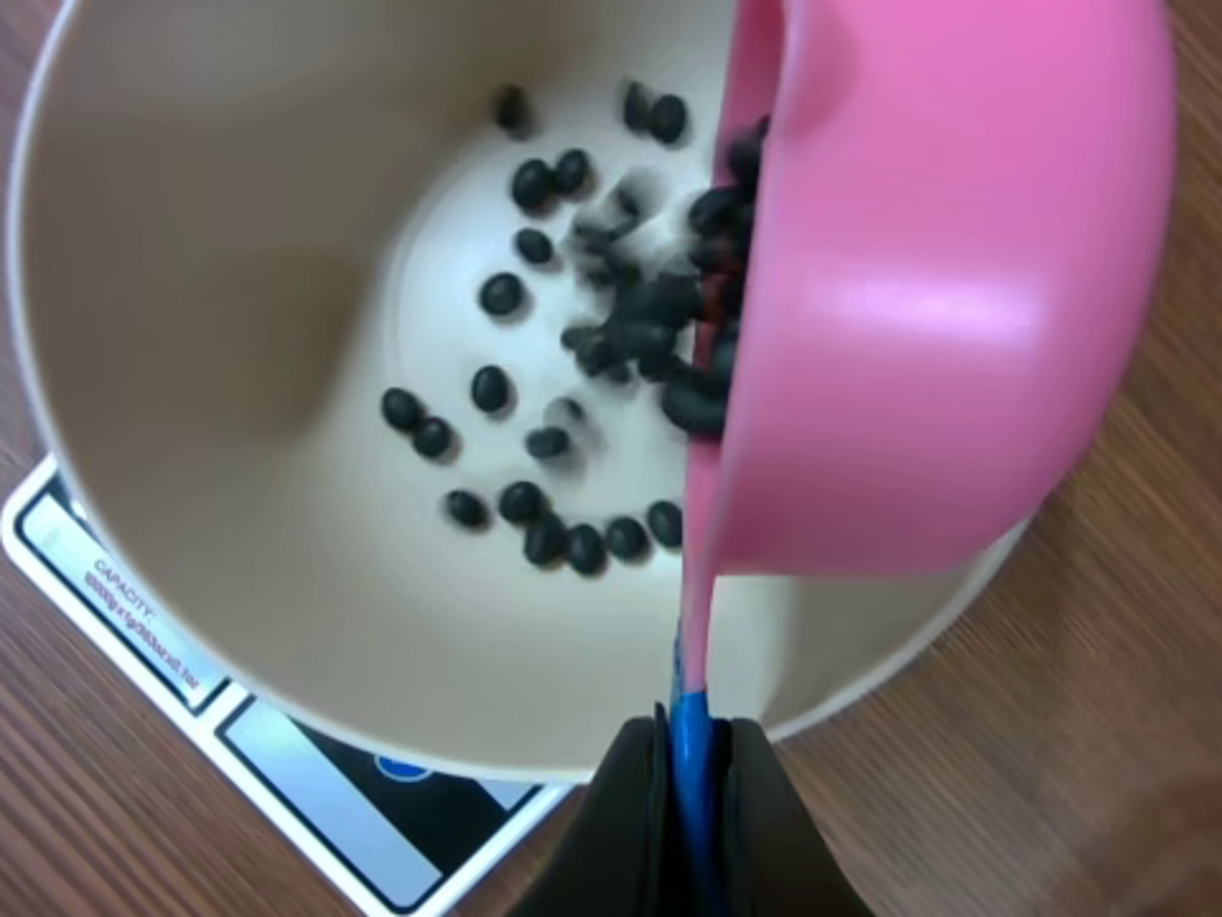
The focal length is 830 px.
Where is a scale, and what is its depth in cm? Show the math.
Pixel: (406, 829)
Edge pixels: (11, 559), (492, 866)
Span in the image = √((492 − 11)² + (866 − 559)²) = 571 px
Real span ≈ 14.3 cm
Depth = focal length × real span / span in the image = 830 × 14.3 / 571 = 20.8 cm
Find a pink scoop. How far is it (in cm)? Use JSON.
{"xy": [966, 187], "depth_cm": 7.1}
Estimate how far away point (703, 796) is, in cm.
7.8
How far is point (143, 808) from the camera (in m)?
0.220
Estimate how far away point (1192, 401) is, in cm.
23.6
